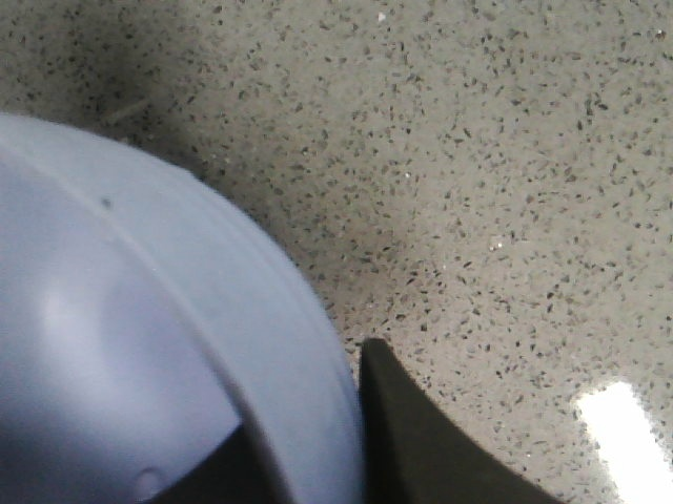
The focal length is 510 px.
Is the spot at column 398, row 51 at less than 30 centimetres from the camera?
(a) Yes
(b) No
(a)
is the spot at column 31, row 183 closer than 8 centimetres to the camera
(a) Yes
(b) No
(b)
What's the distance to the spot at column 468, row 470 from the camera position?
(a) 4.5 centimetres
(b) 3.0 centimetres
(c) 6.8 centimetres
(c)
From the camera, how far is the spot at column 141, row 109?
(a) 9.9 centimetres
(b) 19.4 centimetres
(b)
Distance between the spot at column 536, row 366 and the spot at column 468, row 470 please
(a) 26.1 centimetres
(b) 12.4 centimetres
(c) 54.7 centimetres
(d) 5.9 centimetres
(b)
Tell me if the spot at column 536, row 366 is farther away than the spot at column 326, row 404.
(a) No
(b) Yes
(b)
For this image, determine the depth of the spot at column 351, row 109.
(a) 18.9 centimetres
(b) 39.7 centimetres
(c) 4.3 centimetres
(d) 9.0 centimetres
(a)
